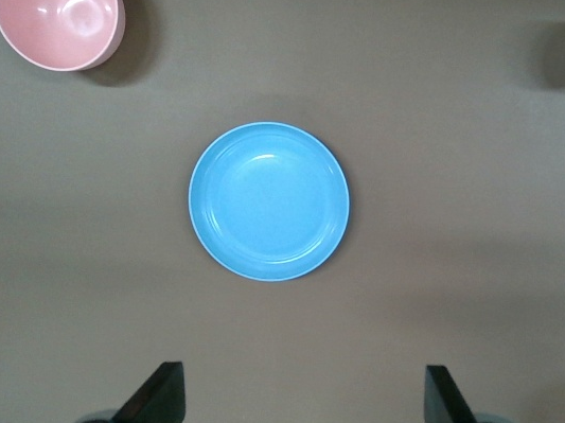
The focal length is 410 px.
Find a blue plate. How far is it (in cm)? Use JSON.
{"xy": [267, 187], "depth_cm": 52.0}
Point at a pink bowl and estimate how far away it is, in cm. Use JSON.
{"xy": [60, 17], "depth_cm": 47.9}
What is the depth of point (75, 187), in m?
0.529
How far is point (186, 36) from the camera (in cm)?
49.3
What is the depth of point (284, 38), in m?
0.492
